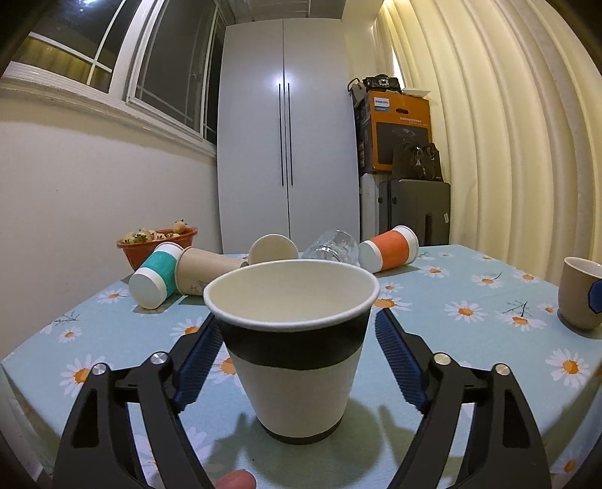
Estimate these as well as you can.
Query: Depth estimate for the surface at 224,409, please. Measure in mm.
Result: 119 millimeters
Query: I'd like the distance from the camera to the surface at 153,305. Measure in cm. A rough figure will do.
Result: 25 centimeters
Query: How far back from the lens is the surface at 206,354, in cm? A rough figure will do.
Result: 8 centimeters
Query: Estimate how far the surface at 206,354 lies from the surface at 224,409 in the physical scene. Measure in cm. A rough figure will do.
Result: 7 centimeters
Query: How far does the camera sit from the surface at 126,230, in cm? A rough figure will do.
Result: 67 centimeters
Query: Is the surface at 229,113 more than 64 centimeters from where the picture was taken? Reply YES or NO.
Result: YES
